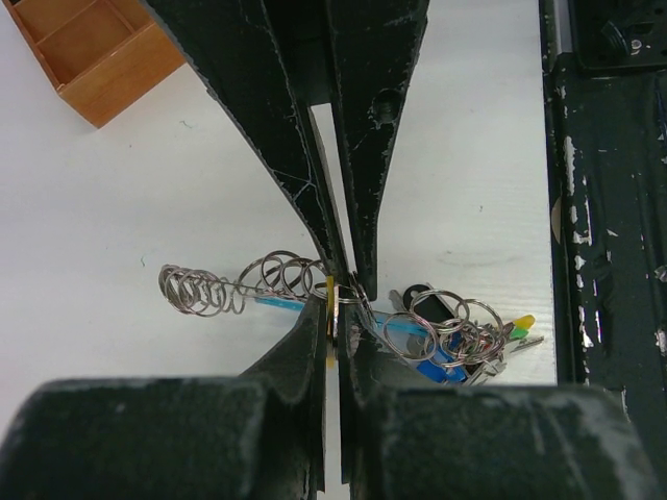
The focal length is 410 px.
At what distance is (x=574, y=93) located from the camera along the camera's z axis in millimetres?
296

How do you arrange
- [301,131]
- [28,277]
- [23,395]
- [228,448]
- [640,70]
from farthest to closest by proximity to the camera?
[28,277], [23,395], [640,70], [301,131], [228,448]

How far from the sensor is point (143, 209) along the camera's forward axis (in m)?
0.35

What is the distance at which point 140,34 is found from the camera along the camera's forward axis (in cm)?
36.3

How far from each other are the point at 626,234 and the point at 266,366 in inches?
10.25

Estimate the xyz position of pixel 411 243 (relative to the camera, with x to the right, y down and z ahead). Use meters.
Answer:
(0.050, -0.004, 0.285)

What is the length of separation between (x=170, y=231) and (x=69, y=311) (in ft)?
0.34

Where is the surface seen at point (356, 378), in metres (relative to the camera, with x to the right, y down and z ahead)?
(0.003, 0.024, 0.075)

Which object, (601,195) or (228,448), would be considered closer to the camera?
(228,448)

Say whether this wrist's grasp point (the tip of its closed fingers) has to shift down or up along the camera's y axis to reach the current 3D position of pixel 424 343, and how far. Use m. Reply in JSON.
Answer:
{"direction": "down", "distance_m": 0.037}

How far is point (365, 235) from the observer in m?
0.13

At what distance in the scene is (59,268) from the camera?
1.139ft

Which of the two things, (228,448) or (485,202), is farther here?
(485,202)

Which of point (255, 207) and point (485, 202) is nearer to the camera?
point (485, 202)

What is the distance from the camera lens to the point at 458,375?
0.794ft

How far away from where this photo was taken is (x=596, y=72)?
0.963 ft

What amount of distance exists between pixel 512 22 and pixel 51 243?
0.44 m

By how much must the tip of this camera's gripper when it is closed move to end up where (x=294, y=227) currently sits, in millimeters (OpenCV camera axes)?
(-32, -36, 161)

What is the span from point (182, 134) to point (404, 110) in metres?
0.20

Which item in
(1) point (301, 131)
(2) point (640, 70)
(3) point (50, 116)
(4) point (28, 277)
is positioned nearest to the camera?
(1) point (301, 131)

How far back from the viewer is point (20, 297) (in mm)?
345

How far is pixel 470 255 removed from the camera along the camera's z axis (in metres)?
0.27

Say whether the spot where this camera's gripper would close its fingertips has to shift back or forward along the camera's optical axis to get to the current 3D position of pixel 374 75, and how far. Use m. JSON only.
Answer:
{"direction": "back", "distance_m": 0.059}

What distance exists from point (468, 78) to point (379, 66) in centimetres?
27.3

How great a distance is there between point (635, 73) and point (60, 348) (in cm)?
47.9

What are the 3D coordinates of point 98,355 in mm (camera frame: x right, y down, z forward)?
(-184, 81, 307)

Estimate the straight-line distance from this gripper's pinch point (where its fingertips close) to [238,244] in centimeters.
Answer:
18.5
